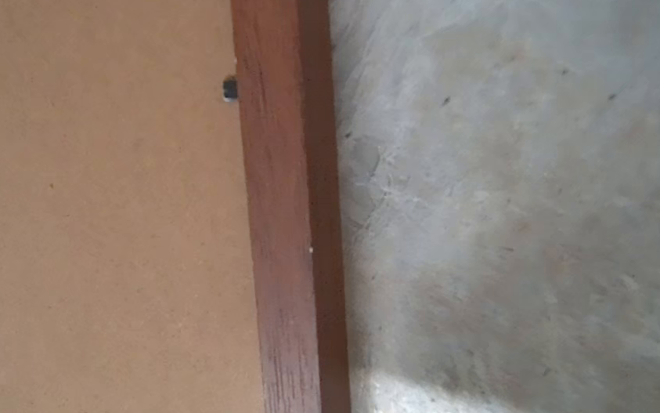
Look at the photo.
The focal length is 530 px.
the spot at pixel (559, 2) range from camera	9.8 centimetres
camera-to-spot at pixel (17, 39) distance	14.6 centimetres
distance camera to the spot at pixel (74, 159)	14.4 centimetres
